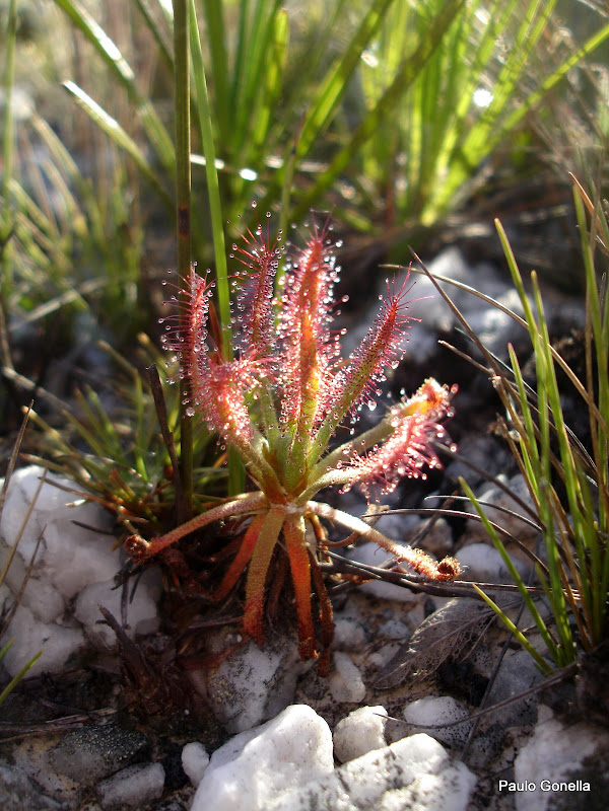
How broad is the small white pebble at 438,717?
0.9 centimetres
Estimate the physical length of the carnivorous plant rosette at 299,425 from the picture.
8.8 centimetres
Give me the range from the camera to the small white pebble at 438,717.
19.3 centimetres
